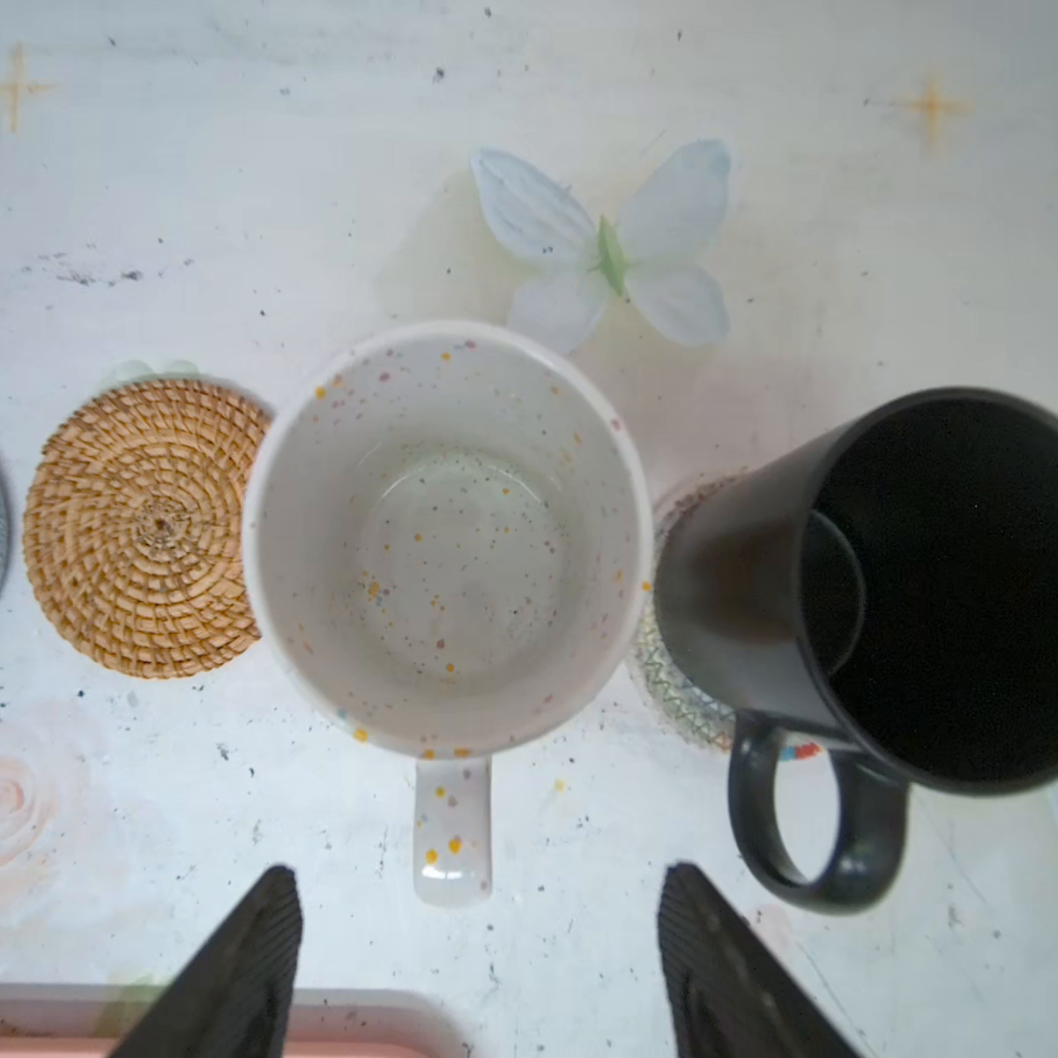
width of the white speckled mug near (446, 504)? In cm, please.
About 8.5 cm, judging by the image.
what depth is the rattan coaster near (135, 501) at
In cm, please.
Looks like 22.5 cm.
